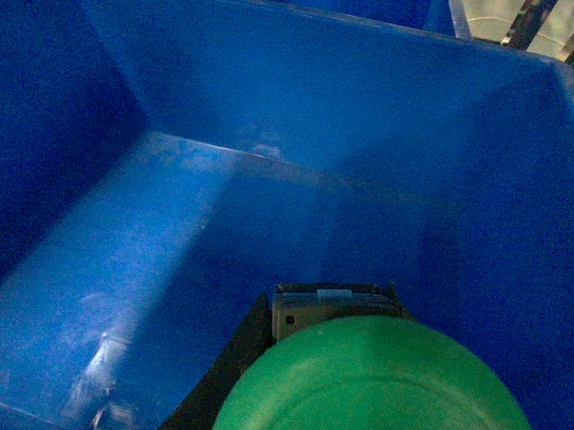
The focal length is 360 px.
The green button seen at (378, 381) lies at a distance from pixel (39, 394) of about 30.2 cm.
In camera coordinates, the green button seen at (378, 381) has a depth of 6.5 cm.
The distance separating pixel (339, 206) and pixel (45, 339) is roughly 29.3 cm.
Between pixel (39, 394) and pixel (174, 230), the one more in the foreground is pixel (39, 394).
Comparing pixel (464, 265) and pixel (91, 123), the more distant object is pixel (91, 123).
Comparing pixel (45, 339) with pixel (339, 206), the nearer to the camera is pixel (45, 339).
